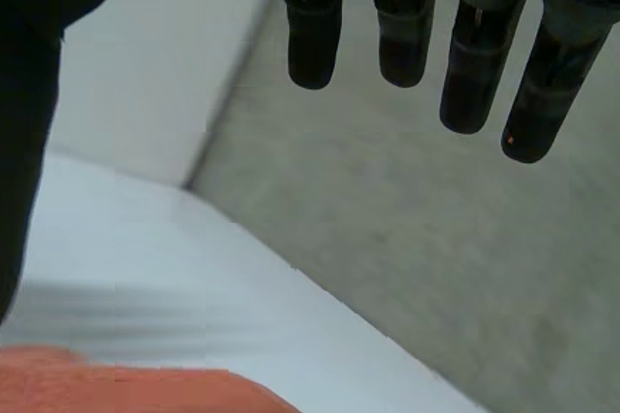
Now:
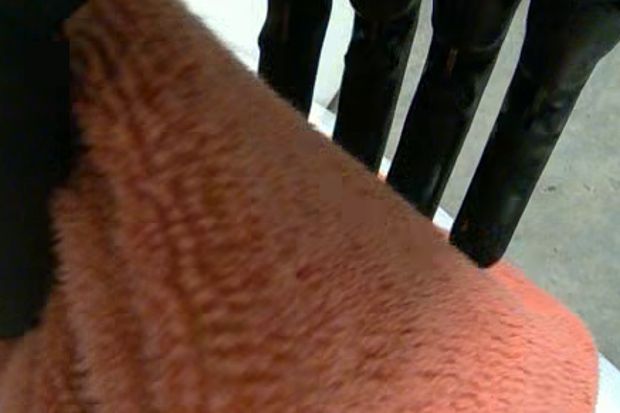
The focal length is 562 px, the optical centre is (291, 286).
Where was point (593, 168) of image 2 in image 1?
[407, 216]
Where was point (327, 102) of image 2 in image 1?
[183, 184]
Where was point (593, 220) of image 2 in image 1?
[416, 261]
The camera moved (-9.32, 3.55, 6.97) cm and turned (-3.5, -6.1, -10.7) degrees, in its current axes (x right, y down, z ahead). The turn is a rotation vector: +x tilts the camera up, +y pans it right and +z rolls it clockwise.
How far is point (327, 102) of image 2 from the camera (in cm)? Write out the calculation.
Same point in image 1: (183, 184)
Lens distortion: small
Without the rotation = (183, 184) rotated by (3.5, 6.1, 10.7) degrees = (267, 137)
Disparity in x = 267 − 327 = -60 px
Pixels from centre = 267 − 291 = -24 px
Depth = (focal length × move right − pixels from centre × move ahead) / disparity = (562 × (-9.32) − (-24) × 6.97) / (-60) = (-5237.84 − (-167.28)) / (-60) = -5070.56 / (-60) = 84.5 cm
